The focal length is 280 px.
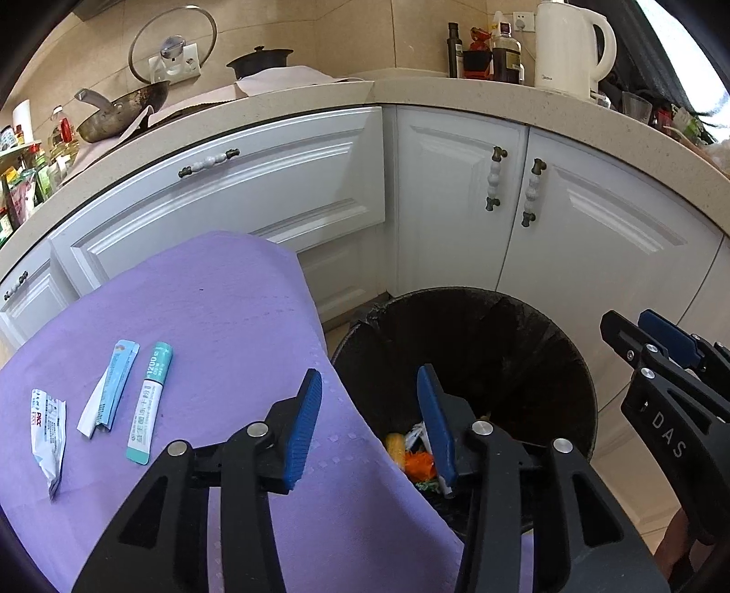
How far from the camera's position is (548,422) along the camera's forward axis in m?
0.250

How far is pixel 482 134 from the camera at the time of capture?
0.392 m

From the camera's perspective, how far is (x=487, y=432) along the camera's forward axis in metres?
0.072

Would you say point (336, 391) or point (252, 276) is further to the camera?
point (252, 276)

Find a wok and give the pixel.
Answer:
(119, 114)

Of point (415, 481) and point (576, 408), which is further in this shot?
point (415, 481)

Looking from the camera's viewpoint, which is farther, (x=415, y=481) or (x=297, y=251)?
(x=297, y=251)

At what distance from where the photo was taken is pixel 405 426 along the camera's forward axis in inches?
13.95

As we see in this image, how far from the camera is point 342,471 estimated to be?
11.7 cm

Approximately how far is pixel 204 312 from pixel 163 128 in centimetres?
42.8

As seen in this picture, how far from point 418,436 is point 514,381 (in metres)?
0.147

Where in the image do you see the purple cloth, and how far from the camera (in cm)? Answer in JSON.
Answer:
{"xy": [219, 310], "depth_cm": 20.7}

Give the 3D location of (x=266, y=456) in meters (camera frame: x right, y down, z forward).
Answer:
(-0.029, 0.043, 0.068)

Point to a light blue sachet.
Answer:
(112, 388)

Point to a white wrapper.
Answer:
[46,424]

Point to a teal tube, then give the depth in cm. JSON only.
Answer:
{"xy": [151, 402], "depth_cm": 13.5}

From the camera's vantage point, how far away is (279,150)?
1.550 feet

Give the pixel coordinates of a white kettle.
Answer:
(570, 46)

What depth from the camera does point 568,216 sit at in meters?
0.334

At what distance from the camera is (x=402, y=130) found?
551 mm

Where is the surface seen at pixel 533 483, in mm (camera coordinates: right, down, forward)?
(49, 53, 60)

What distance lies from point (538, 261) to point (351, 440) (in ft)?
1.469

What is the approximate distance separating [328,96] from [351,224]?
328mm
